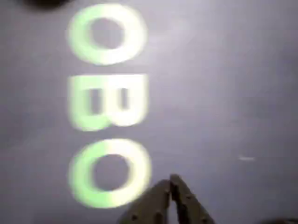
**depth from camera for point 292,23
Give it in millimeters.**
It's 130 millimeters away.

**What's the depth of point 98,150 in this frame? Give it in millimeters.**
96 millimeters, roughly.

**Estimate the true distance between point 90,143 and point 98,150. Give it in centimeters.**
My estimate is 0.6 centimeters.

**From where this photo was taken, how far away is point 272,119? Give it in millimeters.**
About 124 millimeters from the camera.

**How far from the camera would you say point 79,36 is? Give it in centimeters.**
The camera is 9.4 centimeters from point 79,36.

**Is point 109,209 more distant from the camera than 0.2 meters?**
no

